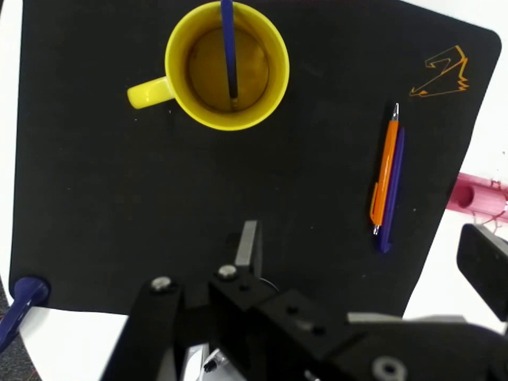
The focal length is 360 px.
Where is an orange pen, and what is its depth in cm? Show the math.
Pixel: (376, 210)
Edge pixels: (373, 232), (394, 106)
Size in the image = √((394 − 373)² + (232 − 106)²) = 128 px
Physical size ≈ 13.6 cm
Depth = focal length × physical size / size in the image = 360 × 13.6 / 128 = 38.2 cm
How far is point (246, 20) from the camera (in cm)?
25.8
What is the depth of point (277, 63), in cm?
27.7
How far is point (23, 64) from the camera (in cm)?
30.6
